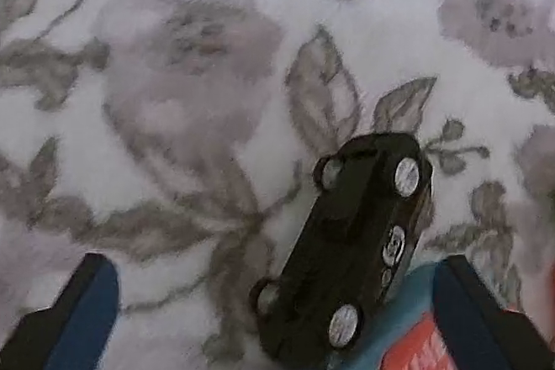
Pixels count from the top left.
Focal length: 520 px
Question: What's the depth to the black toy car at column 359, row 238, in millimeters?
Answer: approx. 135 millimeters

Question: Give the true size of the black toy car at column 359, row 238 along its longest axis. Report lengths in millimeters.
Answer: approx. 73 millimeters

